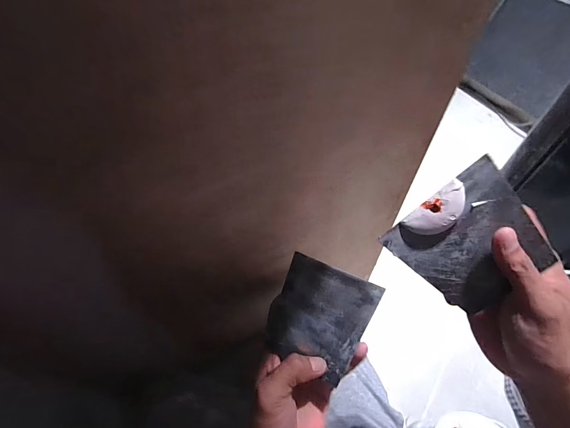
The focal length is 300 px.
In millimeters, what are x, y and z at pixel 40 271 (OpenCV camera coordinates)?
(-336, 79, 410)

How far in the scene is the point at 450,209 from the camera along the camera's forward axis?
245mm

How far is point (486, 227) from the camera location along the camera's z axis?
245 millimetres

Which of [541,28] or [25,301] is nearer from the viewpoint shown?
[25,301]

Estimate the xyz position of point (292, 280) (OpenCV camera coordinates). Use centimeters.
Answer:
(0.8, 6.9, 31.3)

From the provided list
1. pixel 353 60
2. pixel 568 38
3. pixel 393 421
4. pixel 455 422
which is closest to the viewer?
pixel 353 60

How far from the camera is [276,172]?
39.1 centimetres

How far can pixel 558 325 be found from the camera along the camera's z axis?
0.211 metres

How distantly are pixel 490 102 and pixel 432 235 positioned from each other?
157.7 centimetres

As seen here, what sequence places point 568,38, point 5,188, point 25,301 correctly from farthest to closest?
1. point 568,38
2. point 25,301
3. point 5,188

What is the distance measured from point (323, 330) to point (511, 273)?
0.161 metres

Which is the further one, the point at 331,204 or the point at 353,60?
the point at 331,204

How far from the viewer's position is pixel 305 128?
1.159 feet

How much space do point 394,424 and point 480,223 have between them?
1.292 ft

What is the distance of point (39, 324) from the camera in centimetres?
41.9

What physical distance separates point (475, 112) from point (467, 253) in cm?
149.1

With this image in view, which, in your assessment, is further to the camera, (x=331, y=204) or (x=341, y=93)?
(x=331, y=204)

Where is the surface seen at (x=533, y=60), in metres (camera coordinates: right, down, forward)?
(0.997, -0.617, 1.201)

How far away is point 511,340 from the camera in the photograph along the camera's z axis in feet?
0.773

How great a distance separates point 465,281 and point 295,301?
154 mm

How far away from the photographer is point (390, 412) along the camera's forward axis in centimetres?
48.3

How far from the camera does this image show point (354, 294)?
0.948 ft

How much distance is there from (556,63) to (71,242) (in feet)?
5.309
